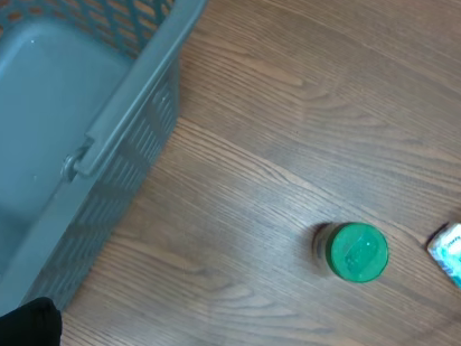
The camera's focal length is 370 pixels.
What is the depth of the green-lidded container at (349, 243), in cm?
40.2
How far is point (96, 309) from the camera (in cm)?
44.6
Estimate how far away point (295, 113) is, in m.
0.49
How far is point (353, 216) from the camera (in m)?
0.48
